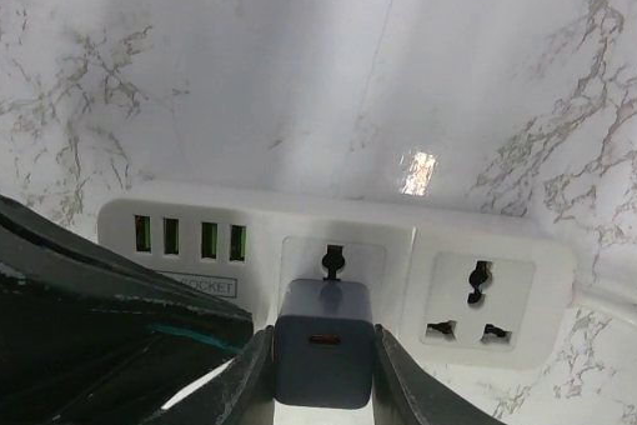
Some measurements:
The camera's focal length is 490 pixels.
<question>Could a parallel gripper set to 70 millimeters close around the dark grey cube charger near <325, 354>?
A: No B: Yes</question>
<answer>B: Yes</answer>
<question>How much does the dark grey cube charger near <325, 354> measure along its longest side?
A: 65 millimeters B: 40 millimeters C: 103 millimeters</question>
<answer>B: 40 millimeters</answer>
<question>Could you estimate how far the dark grey cube charger near <325, 354> is from the camera?
A: 135 millimeters B: 38 millimeters C: 72 millimeters D: 253 millimeters</question>
<answer>A: 135 millimeters</answer>
